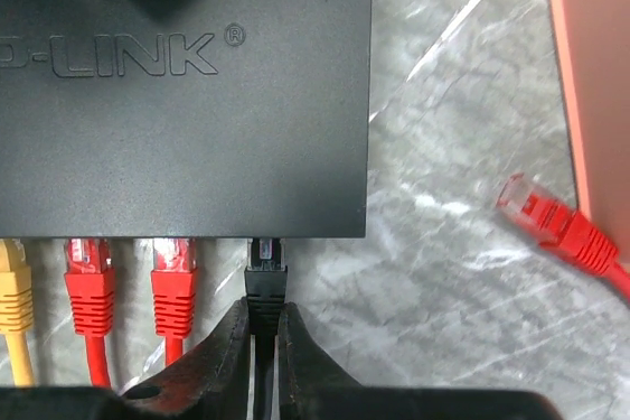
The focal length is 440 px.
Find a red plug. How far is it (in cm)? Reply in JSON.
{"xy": [91, 273], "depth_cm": 13.9}
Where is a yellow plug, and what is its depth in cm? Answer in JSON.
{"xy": [5, 271], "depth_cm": 14.1}
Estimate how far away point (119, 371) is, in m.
0.162
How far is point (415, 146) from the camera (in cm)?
14.2
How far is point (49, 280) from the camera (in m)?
0.156
